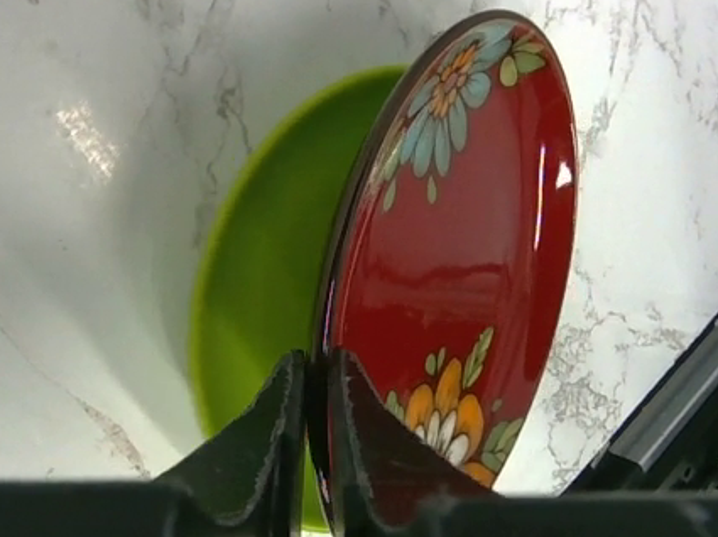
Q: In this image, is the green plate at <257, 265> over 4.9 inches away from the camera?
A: Yes
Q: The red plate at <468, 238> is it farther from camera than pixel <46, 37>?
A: Yes
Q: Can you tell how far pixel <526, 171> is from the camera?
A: Somewhere near 0.218 meters.
